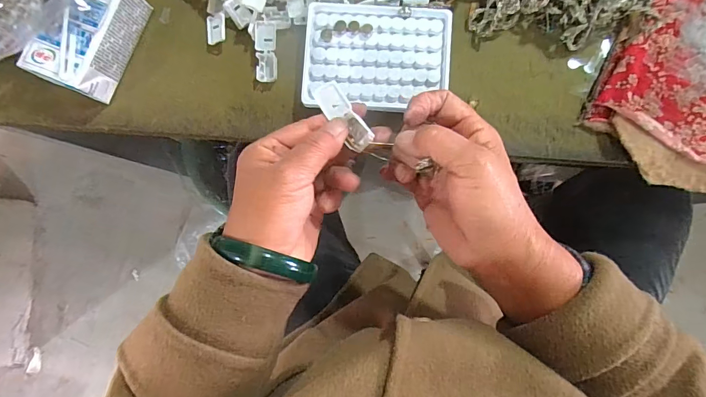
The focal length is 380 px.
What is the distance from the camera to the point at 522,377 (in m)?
0.223

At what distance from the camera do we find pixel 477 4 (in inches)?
14.12

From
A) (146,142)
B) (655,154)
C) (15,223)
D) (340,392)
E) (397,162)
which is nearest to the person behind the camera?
(340,392)

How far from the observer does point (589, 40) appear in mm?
347

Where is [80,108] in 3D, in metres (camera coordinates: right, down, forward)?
(-0.266, -0.088, 0.379)

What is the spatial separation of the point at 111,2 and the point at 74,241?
99.8 cm

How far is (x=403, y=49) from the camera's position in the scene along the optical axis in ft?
1.126

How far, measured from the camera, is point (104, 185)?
1.085 m

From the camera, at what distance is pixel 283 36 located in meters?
0.376

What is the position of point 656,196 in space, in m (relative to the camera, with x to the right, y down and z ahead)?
(0.301, -0.002, 0.373)

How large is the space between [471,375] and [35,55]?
435 millimetres

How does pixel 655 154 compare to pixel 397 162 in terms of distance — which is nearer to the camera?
pixel 397 162

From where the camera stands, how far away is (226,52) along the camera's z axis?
375mm

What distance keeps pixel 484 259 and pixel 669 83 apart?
0.248 meters

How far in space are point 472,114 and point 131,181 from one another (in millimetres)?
1074

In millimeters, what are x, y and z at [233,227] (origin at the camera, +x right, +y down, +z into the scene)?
(-73, 18, 237)

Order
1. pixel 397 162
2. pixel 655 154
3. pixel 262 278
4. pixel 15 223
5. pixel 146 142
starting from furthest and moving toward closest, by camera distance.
pixel 15 223
pixel 146 142
pixel 655 154
pixel 397 162
pixel 262 278

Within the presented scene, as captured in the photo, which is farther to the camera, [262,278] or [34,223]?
[34,223]

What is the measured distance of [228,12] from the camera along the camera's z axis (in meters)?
0.364

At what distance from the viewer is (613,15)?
335 millimetres

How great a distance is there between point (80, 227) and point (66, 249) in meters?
0.075

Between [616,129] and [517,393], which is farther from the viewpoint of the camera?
[616,129]

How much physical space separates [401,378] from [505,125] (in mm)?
244
